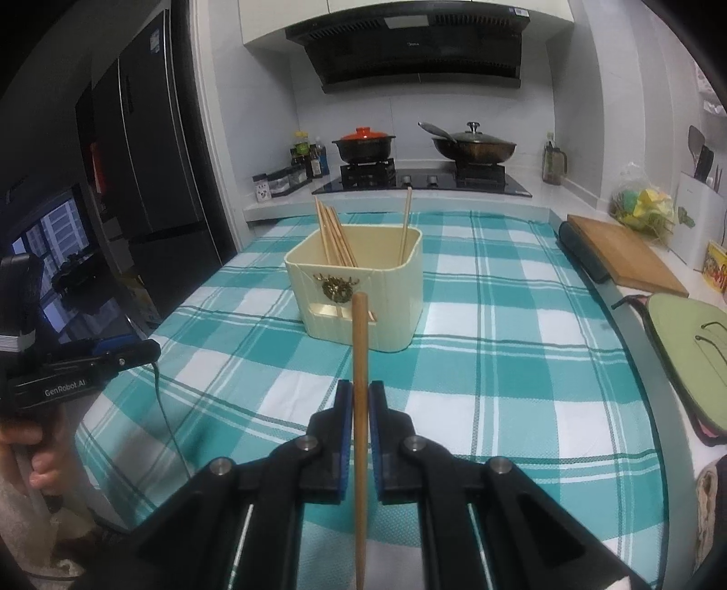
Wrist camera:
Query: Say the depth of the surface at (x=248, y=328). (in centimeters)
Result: Roughly 44 cm.
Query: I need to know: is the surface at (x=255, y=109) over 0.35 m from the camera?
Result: Yes.
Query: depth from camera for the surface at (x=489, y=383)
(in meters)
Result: Roughly 0.30 m.
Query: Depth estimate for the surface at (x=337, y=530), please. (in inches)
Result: Roughly 8 in.
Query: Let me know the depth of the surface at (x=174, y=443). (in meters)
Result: Roughly 0.27 m.
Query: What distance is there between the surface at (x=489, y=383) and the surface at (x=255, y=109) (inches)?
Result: Roughly 48 in.
